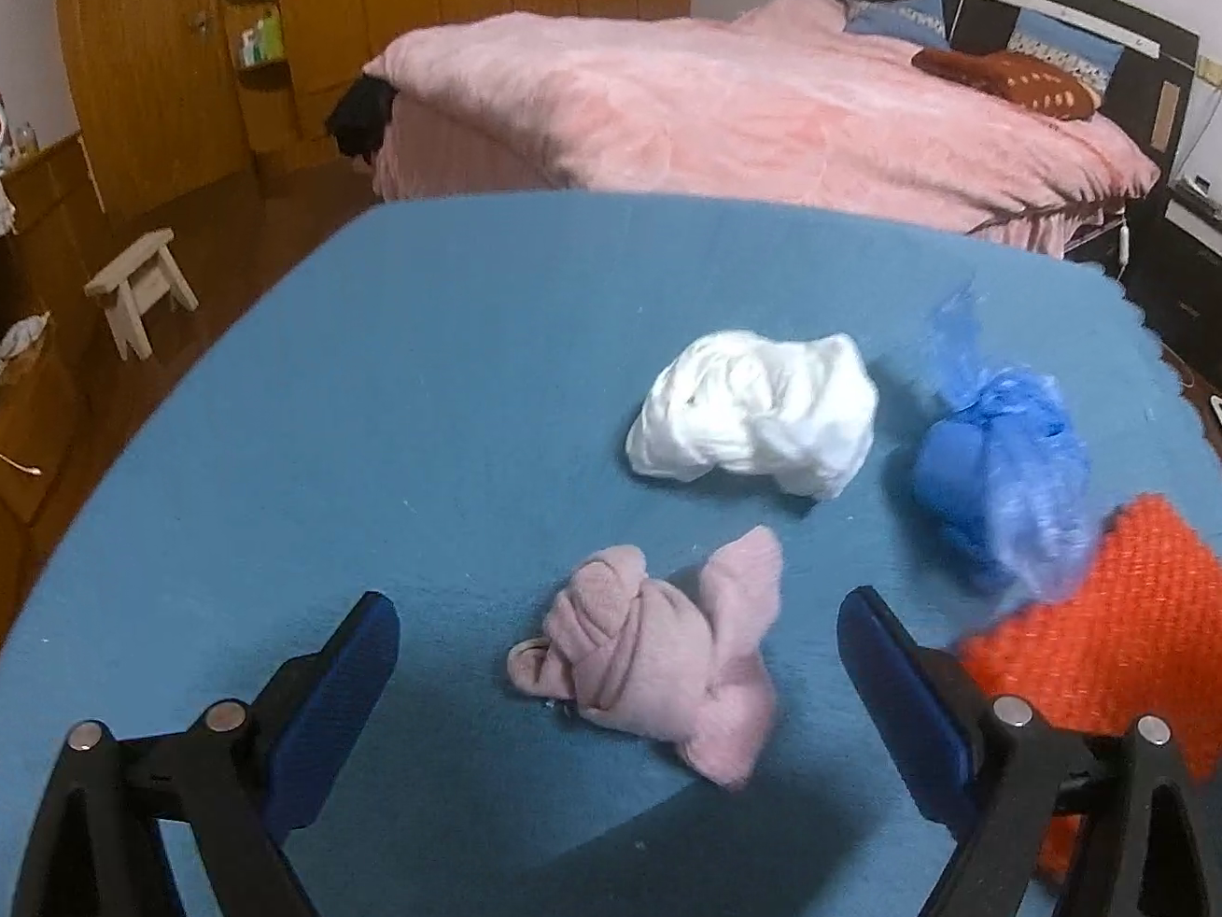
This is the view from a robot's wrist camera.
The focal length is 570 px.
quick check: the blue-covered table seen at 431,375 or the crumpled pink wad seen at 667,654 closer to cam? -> The crumpled pink wad sits closer.
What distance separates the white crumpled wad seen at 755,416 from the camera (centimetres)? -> 16.3 cm.
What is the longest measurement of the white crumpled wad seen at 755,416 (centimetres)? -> Estimated 7.1 cm.
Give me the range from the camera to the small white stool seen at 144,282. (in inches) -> Maybe 45.0 in.
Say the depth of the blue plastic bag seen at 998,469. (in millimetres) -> 139 mm or so.
